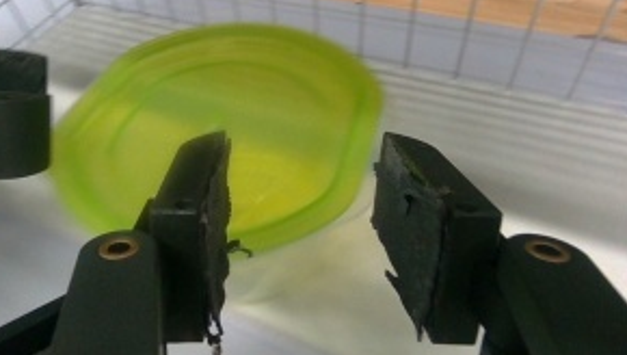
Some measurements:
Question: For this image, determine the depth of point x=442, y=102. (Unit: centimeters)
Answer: 23.8 centimeters

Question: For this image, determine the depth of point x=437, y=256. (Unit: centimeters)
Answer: 8.0 centimeters

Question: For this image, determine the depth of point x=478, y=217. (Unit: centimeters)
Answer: 7.6 centimeters

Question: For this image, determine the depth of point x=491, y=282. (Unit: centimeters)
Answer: 7.7 centimeters

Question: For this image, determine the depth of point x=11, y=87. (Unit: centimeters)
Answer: 15.9 centimeters

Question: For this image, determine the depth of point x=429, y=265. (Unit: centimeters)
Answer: 8.3 centimeters

